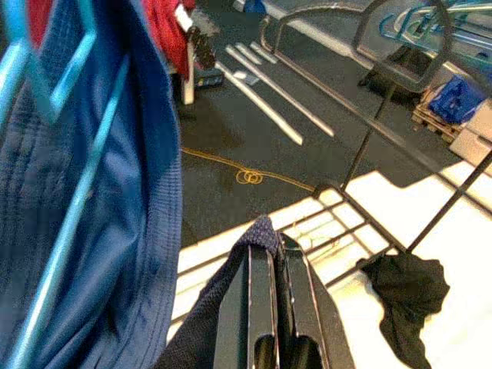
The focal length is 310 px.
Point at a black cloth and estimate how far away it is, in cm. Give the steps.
Pixel: (407, 288)
Edge pixels: (382, 318), (446, 296)
Apparent size = sqrt((446 - 382)^2 + (318 - 296)^2) = 68 px
Real size: about 19.1 cm
Depth = focal length * real size / apparent size = 310 * 19.1 / 68 = 87.1 cm
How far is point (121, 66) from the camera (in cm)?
14.4
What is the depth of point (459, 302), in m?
0.979
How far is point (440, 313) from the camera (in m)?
0.953
